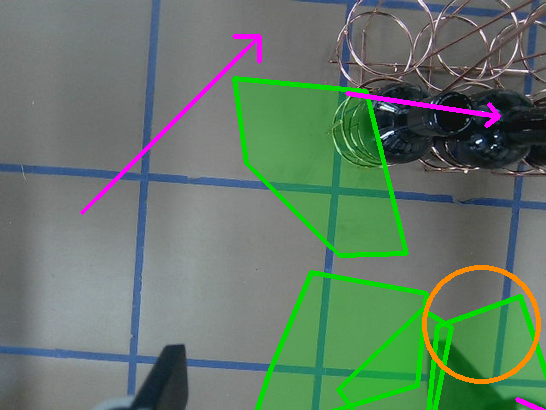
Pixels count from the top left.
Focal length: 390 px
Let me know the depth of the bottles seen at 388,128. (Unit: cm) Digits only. 33.0
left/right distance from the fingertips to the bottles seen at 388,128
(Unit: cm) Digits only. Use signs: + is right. 8.2
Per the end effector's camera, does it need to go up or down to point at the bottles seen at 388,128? up
